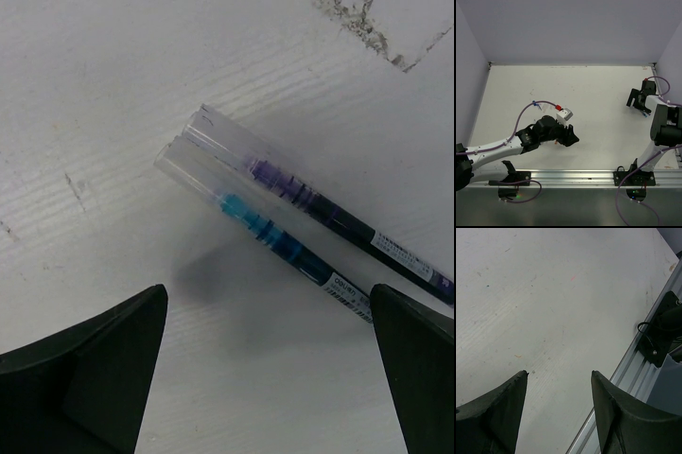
Is the TCP nearer the teal pen located at 278,244 or the purple pen located at 340,219? Answer: the teal pen
Please say if the pen caps located at 198,175 is on the left or right of the tool. Answer: left
Please tell me the depth of the pen caps located at 198,175 as seen from the camera. Answer: roughly 0.147 metres
